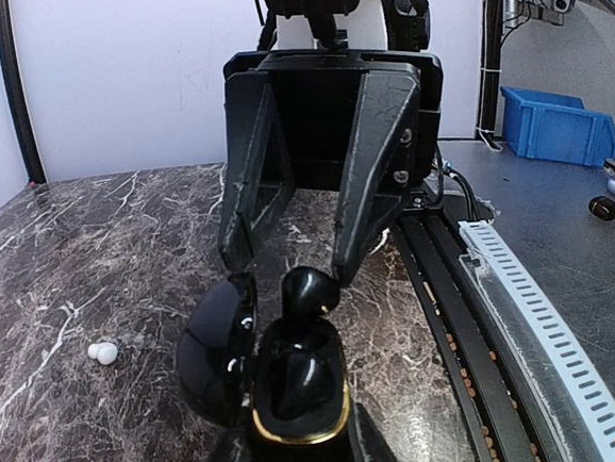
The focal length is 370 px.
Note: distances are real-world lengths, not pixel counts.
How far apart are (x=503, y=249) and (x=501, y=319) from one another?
0.11 metres

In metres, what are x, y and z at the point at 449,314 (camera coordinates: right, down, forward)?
(0.122, 0.071, 0.292)

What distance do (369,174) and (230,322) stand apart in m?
0.06

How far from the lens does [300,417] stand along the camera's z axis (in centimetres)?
6.9

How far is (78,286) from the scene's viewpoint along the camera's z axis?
0.34m

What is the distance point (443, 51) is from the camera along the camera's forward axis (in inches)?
24.57

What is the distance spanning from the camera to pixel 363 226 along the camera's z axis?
112 mm

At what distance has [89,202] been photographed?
0.53m

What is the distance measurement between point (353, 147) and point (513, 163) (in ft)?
1.96

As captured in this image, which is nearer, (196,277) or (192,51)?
(196,277)

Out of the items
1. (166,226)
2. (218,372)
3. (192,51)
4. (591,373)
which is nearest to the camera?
(218,372)

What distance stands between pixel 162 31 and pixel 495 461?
2.524 ft

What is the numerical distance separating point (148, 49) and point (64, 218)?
0.36m

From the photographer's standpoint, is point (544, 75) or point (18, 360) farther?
point (544, 75)

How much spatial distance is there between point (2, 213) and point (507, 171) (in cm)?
92.1

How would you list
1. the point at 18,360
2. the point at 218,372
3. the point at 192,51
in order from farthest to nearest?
the point at 192,51, the point at 18,360, the point at 218,372

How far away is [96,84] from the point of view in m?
0.62

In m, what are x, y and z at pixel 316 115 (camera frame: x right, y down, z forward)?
(0.004, -0.051, 0.157)

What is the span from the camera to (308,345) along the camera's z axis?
97 millimetres

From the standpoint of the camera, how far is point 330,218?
446 millimetres

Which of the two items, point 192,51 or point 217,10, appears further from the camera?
point 192,51

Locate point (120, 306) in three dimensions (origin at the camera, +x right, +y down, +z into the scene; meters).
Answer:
(-0.180, 0.073, 0.316)

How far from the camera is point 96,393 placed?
22.8 cm
